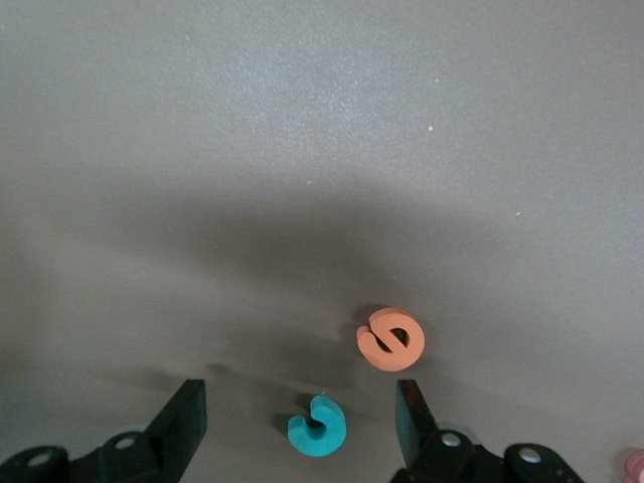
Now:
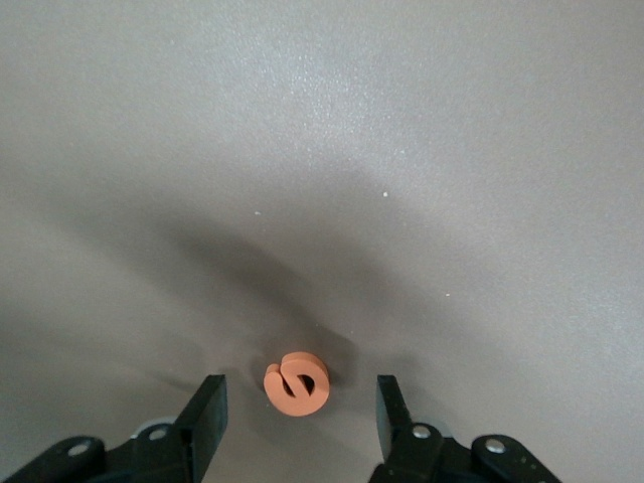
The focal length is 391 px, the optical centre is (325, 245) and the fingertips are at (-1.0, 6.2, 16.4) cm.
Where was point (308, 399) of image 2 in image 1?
[405, 352]
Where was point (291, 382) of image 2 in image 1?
[385, 337]
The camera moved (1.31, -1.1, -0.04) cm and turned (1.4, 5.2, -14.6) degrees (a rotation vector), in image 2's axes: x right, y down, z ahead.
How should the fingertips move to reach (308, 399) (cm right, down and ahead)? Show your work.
Match in image 1: (405, 352)
Lens distortion: small
Without the rotation = (405, 352) rotated by (-1.4, -5.2, 14.6) degrees = (339, 373)
Disparity in x = 339 − 308 = 31 px
Pixels from centre = 339 − 325 = 14 px
Depth = (focal length × move right − pixels from centre × move ahead) ÷ disparity = (391 × 1.31 − 14 × (-0.04)) ÷ 31 = (512.21 − (-0.56)) ÷ 31 = 512.77 ÷ 31 = 16.5 cm
Right of the camera = (x − centre x) × depth ÷ focal length = (308 − 325) × 16.5 ÷ 391 = -0.7 cm
Down from the camera = (y − centre y) × depth ÷ focal length = (399 − 245) × 16.5 ÷ 391 = 6.5 cm
From the fingertips = (right, down, depth) − fingertips = (-0.7, 6.5, 16.5) − (-1.0, 6.2, 16.4) = (0.3, 0.3, 0.1) cm
Is that point where the fingertips would close? yes
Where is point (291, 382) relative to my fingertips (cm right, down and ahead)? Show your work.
Match in image 1: (385, 337)
Lens distortion: small
Without the rotation = (385, 337) rotated by (-1.4, -5.2, 14.6) degrees = (324, 354)
Disparity in x = 324 − 291 = 33 px
Pixels from centre = 324 − 325 = -1 px
Depth = (focal length × move right − pixels from centre × move ahead) ÷ disparity = (391 × 1.31 − (-1) × (-0.04)) ÷ 33 = (512.21 − 0.04) ÷ 33 = 512.17 ÷ 33 = 15.5 cm
Right of the camera = (x − centre x) × depth ÷ focal length = (291 − 325) × 15.5 ÷ 391 = -1.3 cm
Down from the camera = (y − centre y) × depth ÷ focal length = (382 − 245) × 15.5 ÷ 391 = 5.4 cm
From the fingertips = (right, down, depth) − fingertips = (-1.3, 5.4, 15.5) − (-1.0, 6.2, 16.4) = (-0.3, -0.8, -0.9) cm
Is that point where the fingertips would close? yes
